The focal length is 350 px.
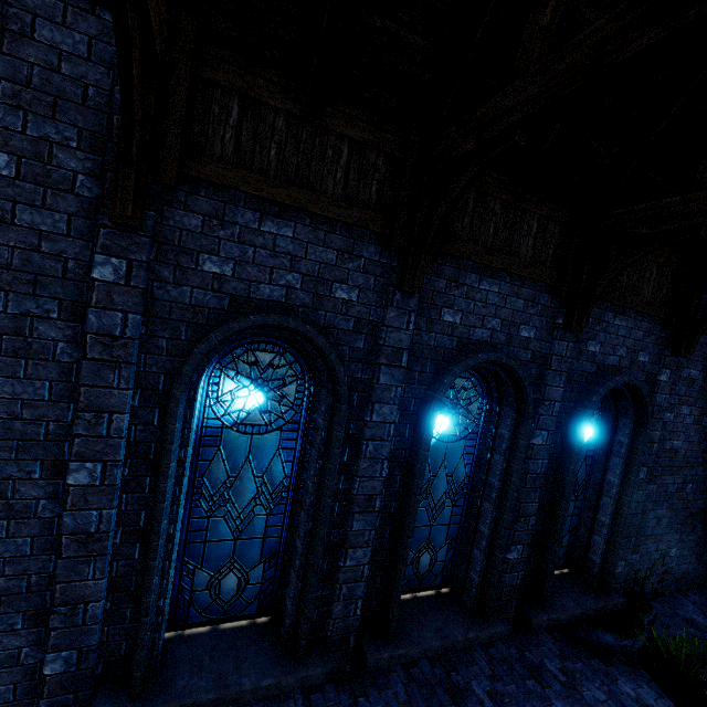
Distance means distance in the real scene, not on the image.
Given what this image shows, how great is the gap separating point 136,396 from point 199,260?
149 centimetres

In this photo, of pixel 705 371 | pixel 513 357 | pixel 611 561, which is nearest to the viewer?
pixel 513 357

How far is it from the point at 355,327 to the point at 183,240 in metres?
2.04

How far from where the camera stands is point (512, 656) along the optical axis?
5672 mm

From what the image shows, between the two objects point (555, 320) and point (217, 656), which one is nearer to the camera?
point (217, 656)

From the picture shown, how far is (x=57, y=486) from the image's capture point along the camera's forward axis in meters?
3.35

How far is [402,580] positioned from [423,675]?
1.69m

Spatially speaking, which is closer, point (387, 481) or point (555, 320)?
point (387, 481)

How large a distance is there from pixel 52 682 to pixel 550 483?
689 centimetres

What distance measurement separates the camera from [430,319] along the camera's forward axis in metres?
4.68

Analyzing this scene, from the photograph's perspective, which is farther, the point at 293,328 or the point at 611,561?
the point at 611,561

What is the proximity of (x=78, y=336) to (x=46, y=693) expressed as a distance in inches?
140

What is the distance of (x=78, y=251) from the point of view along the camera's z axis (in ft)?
10.4

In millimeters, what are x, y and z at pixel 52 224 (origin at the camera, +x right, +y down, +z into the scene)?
(-2630, -1124, 3088)

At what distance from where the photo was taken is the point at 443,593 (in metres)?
5.83

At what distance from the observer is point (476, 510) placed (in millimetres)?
5844

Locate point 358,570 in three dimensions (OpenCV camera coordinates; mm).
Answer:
(66, 2876, 4684)

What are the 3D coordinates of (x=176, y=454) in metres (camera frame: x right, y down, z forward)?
(-1.78, 1.01, 3.54)

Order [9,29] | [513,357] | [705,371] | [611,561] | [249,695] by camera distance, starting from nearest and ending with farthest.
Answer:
1. [9,29]
2. [249,695]
3. [513,357]
4. [611,561]
5. [705,371]

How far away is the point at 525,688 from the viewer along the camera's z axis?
5.16 metres

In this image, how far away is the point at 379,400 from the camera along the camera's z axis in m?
4.47

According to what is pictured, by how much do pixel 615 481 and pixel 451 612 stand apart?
13.0 ft

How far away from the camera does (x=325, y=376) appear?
4.16 meters
